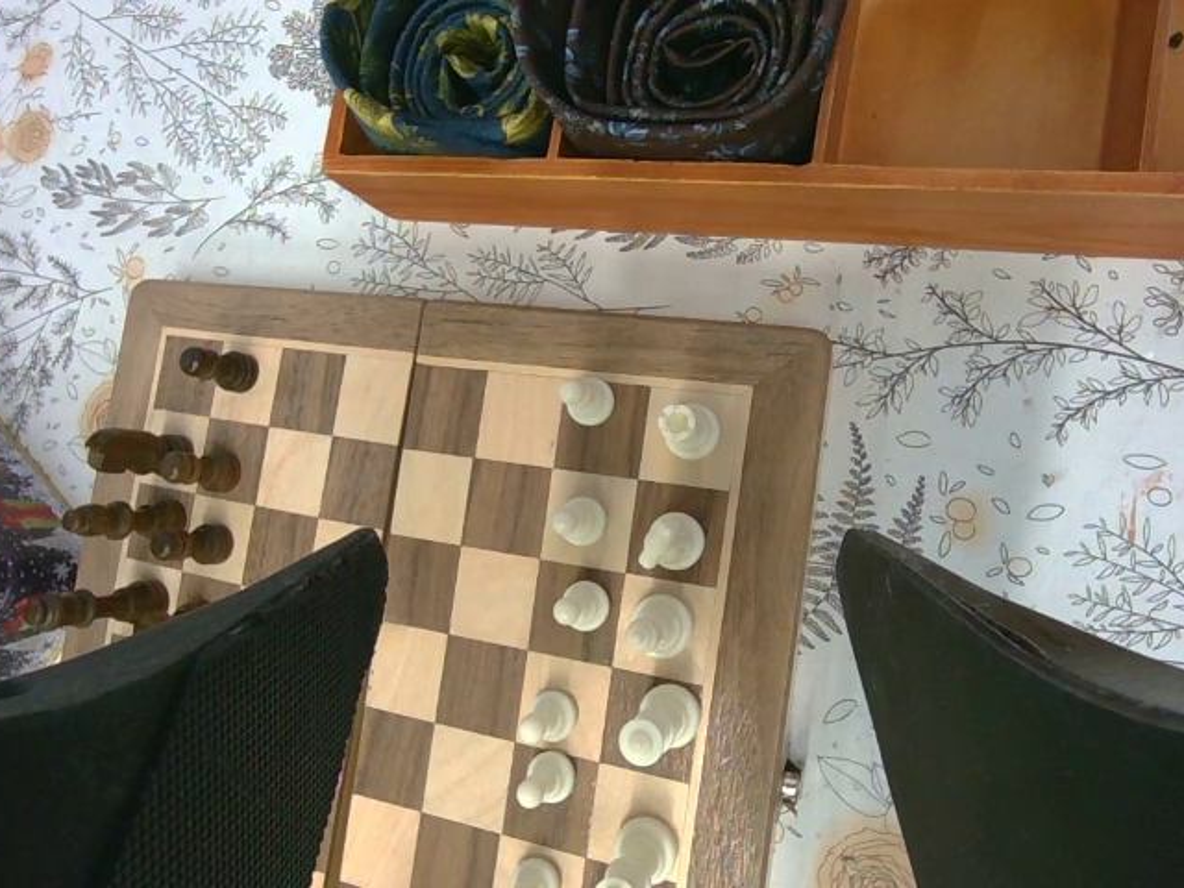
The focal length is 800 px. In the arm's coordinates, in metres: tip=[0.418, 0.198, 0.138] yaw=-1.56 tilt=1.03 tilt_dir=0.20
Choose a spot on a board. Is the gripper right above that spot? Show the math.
Board: pixel (428, 448)
Going straight down, the gripper lands at: (719, 552)
Error right in the picture: about -0.103 m
Error up in the picture: about 0.037 m
Picture right, in the arm's axes = (cos(yaw), sin(yaw)) = (cos(-1.56), sin(-1.56)) = (0.011, -1.000)
Picture up, in the arm's axes = (-sin(yaw), cos(yaw)) = (1.000, 0.011)
Move = error right * picture right + error up * picture up = -0.103 * (0.011, -1.000) + 0.037 * (1.000, 0.011) = (0.036, 0.103) m
Goal = tip + move = (0.418, 0.198) + (0.036, 0.103) = (0.454, 0.301) m
Distance to move = sqrt(0.036^2 + 0.103^2) = 0.109 m
Lined up (within 0.02 m)? 0.109 >= 0.02, so no
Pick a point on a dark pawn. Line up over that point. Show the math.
Dark pawn: pixel (226, 369)
Going straight down, the gripper lands at: (719, 552)
Error right in the picture: about -0.185 m
Error up in the picture: about 0.070 m
Picture right, in the arm's axes = (cos(yaw), sin(yaw)) = (cos(-1.56), sin(-1.56)) = (0.011, -1.000)
Picture up, in the arm's axes = (-sin(yaw), cos(yaw)) = (1.000, 0.011)
Move = error right * picture right + error up * picture up = -0.185 * (0.011, -1.000) + 0.070 * (1.000, 0.011) = (0.068, 0.186) m
Goal = tip + move = (0.418, 0.198) + (0.068, 0.186) = (0.486, 0.384) m
Distance to move = sqrt(0.068^2 + 0.186^2) = 0.198 m
Lined up already (within 0.02 m)? 0.198 >= 0.02, so no
